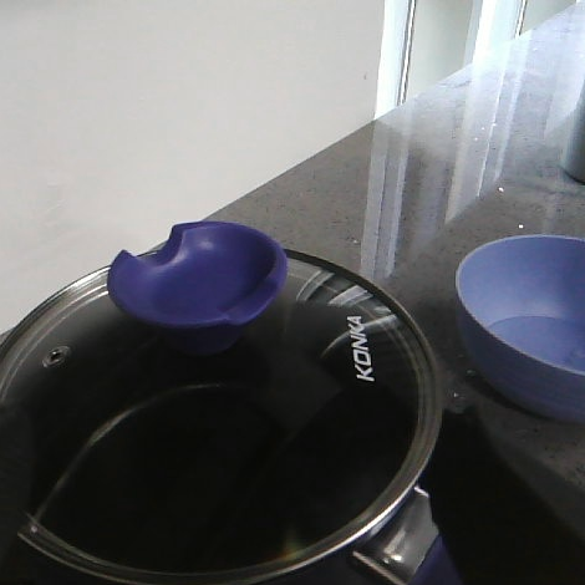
The gripper's remaining advance to be level with the pot at column 249, row 469 is 55 mm.
The approach-axis offset between the TCP and the blue bowl at column 544, row 301 is 316 mm.
The lateral correction needed for the blue bowl at column 544, row 301 is to the right.
Before approaching the pot at column 249, row 469, the arm must first move 5 mm to the right and 48 mm down.
